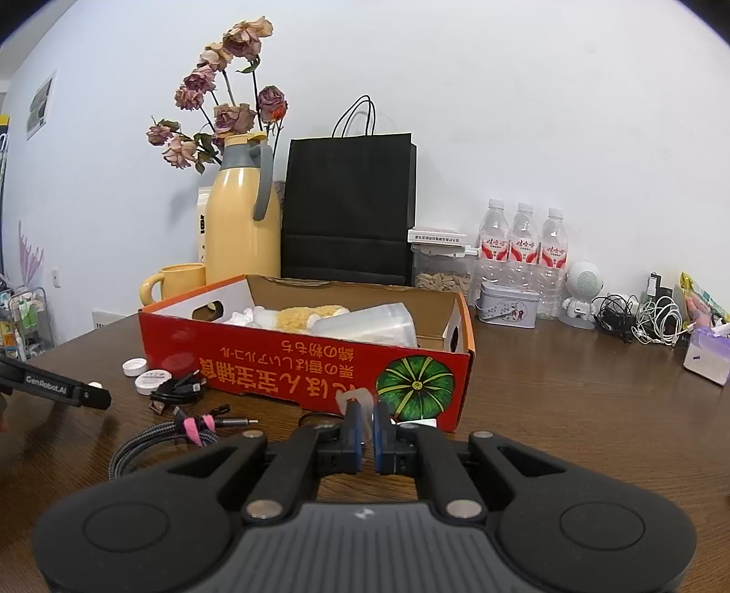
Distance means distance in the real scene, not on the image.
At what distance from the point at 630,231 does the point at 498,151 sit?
0.348m

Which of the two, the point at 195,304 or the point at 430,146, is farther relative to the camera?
the point at 430,146

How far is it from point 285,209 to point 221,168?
162mm

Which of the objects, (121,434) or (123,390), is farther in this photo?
(123,390)

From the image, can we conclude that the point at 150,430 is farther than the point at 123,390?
No

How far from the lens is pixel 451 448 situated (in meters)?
0.083

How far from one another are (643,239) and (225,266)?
861 millimetres

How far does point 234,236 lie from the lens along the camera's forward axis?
1.673ft

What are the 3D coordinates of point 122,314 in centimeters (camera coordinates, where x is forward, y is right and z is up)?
(99.8, -88.2, 5.2)

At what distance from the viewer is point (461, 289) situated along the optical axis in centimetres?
56.7

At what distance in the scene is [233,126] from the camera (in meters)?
0.512

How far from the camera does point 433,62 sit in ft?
1.838

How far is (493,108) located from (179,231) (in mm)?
864

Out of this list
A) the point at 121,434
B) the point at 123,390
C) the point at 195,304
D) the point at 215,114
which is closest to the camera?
the point at 121,434

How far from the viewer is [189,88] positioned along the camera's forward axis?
1.496 feet

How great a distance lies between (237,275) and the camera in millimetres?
529

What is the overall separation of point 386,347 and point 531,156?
1.961 ft

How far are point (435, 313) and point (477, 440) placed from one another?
0.379m

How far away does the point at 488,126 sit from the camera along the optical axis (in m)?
0.581

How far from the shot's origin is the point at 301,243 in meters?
0.641

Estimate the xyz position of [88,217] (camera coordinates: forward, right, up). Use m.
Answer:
(0.932, -1.072, 0.434)

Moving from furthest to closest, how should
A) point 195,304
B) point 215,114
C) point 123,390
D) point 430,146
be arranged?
point 430,146 → point 215,114 → point 195,304 → point 123,390

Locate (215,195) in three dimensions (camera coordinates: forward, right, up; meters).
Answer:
(0.504, -0.255, 0.226)
